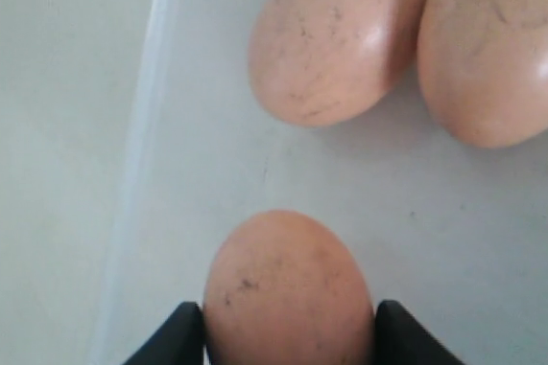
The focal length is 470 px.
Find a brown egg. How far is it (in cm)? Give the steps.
Pixel: (289, 311)
Edge pixels: (205, 326), (372, 326)
Span in pixels = 372 - 205 = 167 px
Real span ~ 3.8 cm
Distance from the camera = focal length * real span / span in pixels = 470 * 3.8 / 167 = 10.7 cm
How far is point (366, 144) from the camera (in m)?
0.161
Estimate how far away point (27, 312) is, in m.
0.237
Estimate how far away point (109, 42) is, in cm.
24.4
